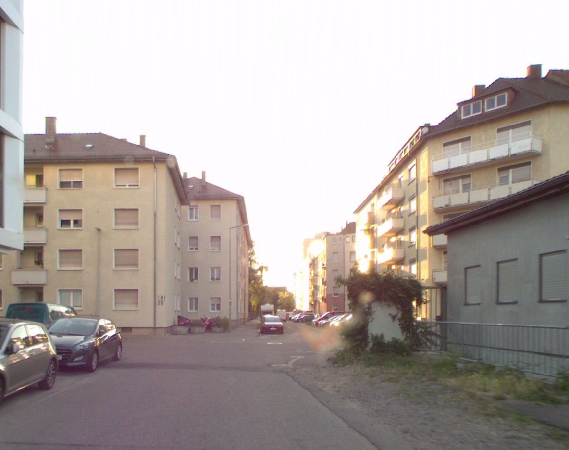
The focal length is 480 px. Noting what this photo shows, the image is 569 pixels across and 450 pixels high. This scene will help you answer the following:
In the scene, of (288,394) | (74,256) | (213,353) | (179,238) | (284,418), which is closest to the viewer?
(284,418)

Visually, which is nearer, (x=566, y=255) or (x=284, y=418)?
(x=284, y=418)

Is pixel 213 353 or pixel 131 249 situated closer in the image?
pixel 213 353

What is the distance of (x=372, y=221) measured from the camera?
5919 centimetres

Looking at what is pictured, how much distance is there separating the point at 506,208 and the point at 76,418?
10346mm

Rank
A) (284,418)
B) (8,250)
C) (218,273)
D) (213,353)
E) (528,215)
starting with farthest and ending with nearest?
1. (218,273)
2. (213,353)
3. (8,250)
4. (528,215)
5. (284,418)

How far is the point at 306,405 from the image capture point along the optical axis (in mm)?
8300

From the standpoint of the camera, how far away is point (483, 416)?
6.66m

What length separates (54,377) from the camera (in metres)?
9.19

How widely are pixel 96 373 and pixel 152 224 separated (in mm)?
21029

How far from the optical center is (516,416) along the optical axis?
20.9 ft

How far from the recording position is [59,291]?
1201 inches

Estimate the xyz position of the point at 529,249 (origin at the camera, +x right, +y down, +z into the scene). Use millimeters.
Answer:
(5301, 640, 11727)

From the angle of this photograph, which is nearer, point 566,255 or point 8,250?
point 566,255

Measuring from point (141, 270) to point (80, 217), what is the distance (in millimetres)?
5733

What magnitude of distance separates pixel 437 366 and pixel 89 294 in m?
25.6

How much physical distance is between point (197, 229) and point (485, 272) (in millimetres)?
38552

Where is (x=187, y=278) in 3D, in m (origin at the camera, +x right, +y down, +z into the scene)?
(-10.21, 5.36, 48.12)

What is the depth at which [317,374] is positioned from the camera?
1239cm

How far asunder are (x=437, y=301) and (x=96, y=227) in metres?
24.0

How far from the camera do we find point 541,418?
6186 mm

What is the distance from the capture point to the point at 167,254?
3296 cm

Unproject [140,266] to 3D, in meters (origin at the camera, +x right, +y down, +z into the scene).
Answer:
(-10.01, 2.70, 31.43)
